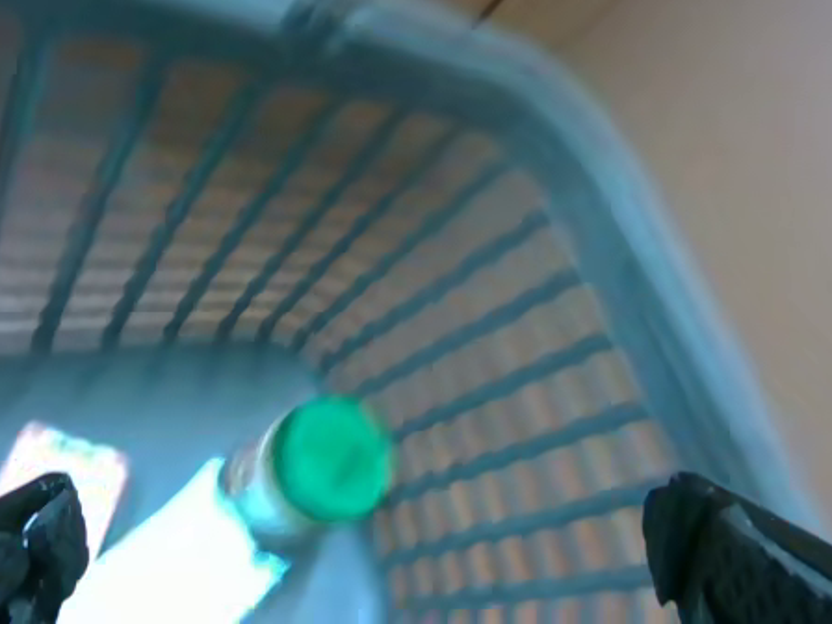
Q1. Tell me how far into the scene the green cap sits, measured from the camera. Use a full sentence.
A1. The distance between the lens and the green cap is 315 mm.

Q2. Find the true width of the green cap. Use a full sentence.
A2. For the green cap, the width is 64 mm.

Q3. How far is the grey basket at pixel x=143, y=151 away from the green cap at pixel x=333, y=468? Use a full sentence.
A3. The green cap at pixel x=333, y=468 lies at a distance from the grey basket at pixel x=143, y=151 of about 182 mm.

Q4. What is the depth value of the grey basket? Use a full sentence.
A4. Looking through the camera, the grey basket is about 228 mm away.

